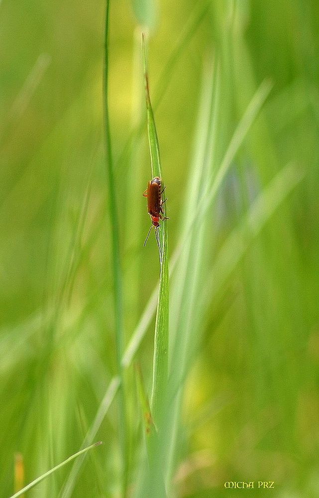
How long would a straight line from the beetle at (x=155, y=205) to the point at (x=178, y=343) be?
A) 3.6 cm
B) 10.9 cm
C) 6.3 cm
D) 19.1 cm
A)
How far is the beetle at (x=155, y=205) from where the picture was taken?
A) 57.7 cm
B) 15.1 cm
C) 29.6 cm
D) 7.8 cm
B)
Can you see whether the point at (x=178, y=343) or the point at (x=55, y=380) is farther from the camera?
A) the point at (x=55, y=380)
B) the point at (x=178, y=343)
A)
Can you tell me whether the point at (x=61, y=387) or the point at (x=269, y=263) is closer to the camera?
A) the point at (x=61, y=387)
B) the point at (x=269, y=263)
A)
Distance from the point at (x=55, y=380) to the point at (x=61, y=387)?
0.5 cm
